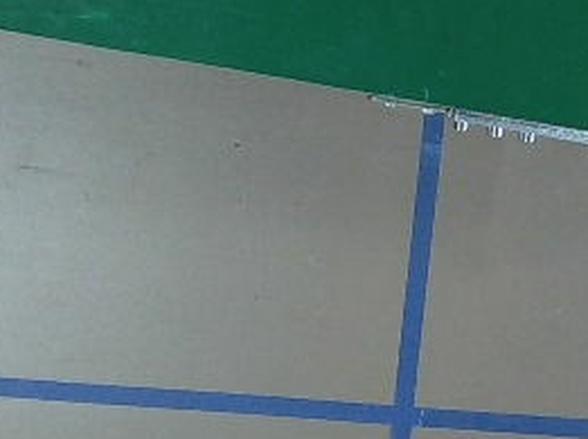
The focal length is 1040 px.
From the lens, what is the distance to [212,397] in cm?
52.7

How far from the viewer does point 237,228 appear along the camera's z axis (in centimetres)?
50.7

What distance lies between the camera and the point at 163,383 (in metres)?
0.526

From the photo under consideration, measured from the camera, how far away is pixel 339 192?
501mm

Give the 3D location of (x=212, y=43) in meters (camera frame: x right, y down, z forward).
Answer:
(-0.033, -0.071, 0.415)

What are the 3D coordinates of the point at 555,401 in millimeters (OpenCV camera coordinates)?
(130, 91, 523)

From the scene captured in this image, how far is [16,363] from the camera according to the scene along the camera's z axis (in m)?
0.526

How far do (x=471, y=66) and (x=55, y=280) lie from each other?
0.758 feet

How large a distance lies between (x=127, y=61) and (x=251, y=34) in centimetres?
9.7

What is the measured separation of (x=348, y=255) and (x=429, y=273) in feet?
0.133

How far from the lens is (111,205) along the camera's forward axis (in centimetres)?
50.5

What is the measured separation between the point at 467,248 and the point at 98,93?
0.192 metres

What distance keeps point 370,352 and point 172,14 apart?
0.201 metres

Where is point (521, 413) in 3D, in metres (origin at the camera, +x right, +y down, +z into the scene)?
(0.114, 0.096, 0.525)

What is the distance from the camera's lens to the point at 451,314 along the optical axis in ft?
1.685

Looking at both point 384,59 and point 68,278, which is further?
point 68,278

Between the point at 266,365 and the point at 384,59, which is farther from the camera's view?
the point at 266,365

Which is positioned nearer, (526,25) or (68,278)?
(526,25)

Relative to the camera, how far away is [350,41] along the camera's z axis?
41.4cm

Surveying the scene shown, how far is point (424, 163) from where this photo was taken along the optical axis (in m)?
0.496

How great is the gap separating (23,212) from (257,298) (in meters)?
0.120
